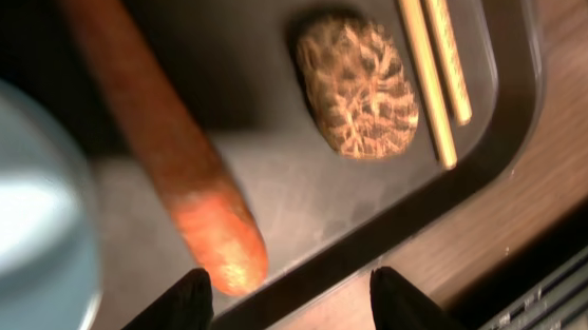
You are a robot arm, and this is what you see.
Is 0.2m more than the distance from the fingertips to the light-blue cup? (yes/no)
Yes
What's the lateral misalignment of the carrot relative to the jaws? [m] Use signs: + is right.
-0.037
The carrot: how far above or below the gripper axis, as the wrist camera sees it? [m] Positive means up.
0.025
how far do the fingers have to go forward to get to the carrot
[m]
0.032
